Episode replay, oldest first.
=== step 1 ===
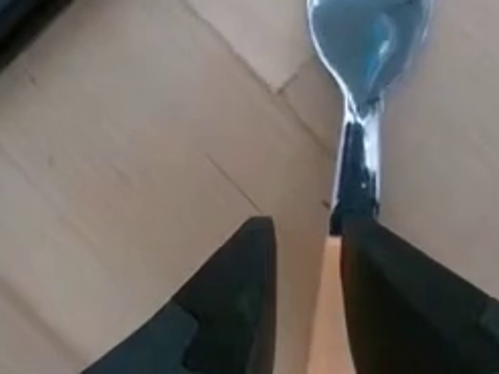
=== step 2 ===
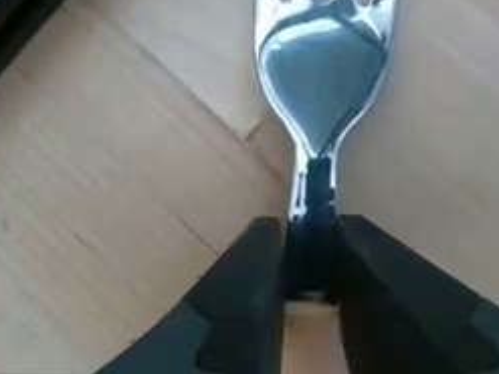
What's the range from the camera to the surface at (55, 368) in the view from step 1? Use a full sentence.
The distance between the camera and the surface at (55, 368) in the view from step 1 comes out to 0.133 m.
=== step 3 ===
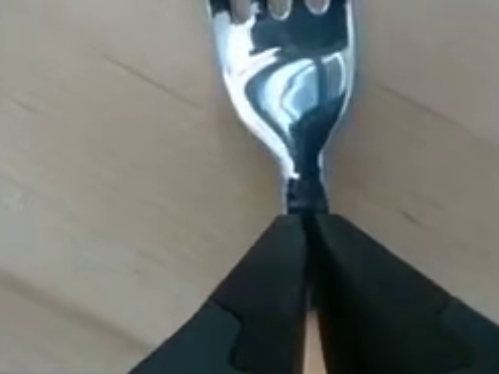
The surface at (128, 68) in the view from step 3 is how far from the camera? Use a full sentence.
Relative to the camera, the surface at (128, 68) in the view from step 3 sits at a depth of 0.114 m.
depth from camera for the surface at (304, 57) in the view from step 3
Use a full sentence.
The surface at (304, 57) in the view from step 3 sits 0.107 m from the camera.
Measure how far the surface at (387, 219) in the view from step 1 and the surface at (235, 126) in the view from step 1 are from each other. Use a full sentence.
The distance separating the surface at (387, 219) in the view from step 1 and the surface at (235, 126) in the view from step 1 is roughly 0.034 m.
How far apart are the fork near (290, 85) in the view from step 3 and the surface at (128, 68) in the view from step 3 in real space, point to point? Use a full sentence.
The fork near (290, 85) in the view from step 3 and the surface at (128, 68) in the view from step 3 sit about 0.029 m from each other.
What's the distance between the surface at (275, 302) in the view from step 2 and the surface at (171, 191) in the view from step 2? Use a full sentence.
Going straight from the surface at (275, 302) in the view from step 2 to the surface at (171, 191) in the view from step 2 covers 0.041 m.
